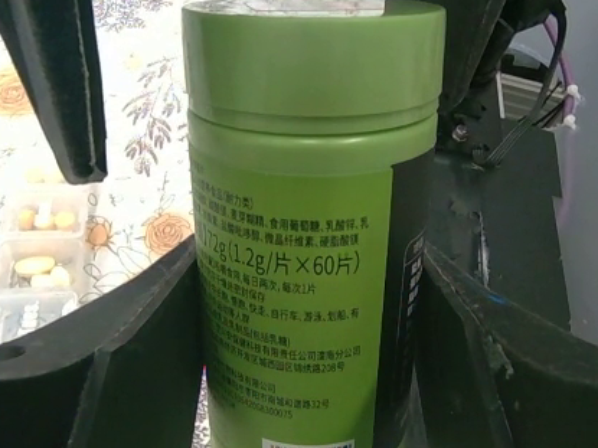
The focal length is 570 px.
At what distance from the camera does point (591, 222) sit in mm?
388

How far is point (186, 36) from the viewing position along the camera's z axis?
9.5 centimetres

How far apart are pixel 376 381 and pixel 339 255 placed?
0.031 metres

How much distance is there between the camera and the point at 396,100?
0.090m

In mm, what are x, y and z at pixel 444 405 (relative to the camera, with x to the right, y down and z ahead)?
(27, 33, 106)

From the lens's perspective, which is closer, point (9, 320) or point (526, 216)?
point (9, 320)

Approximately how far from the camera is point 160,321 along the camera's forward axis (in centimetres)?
10.2

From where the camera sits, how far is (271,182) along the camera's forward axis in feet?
0.305

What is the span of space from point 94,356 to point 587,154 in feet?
1.422

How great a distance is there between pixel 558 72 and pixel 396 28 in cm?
44.8

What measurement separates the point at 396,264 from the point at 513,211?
0.304m

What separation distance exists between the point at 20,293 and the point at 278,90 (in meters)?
0.245

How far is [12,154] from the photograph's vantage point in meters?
0.332

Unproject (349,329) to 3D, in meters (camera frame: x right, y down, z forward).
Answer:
(0.009, 0.019, 0.105)

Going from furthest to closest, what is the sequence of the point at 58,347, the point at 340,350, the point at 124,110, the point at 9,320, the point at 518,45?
1. the point at 518,45
2. the point at 124,110
3. the point at 9,320
4. the point at 340,350
5. the point at 58,347

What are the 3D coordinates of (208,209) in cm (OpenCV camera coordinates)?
(-1.7, -0.3, 10.5)

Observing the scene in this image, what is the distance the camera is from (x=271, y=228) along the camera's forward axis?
0.097 metres

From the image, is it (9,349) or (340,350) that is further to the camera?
(340,350)

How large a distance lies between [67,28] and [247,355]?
0.067 m

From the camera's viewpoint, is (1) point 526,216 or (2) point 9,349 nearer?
(2) point 9,349

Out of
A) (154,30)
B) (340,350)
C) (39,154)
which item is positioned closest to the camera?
(340,350)

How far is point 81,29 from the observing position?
7.7cm

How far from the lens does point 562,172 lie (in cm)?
40.9
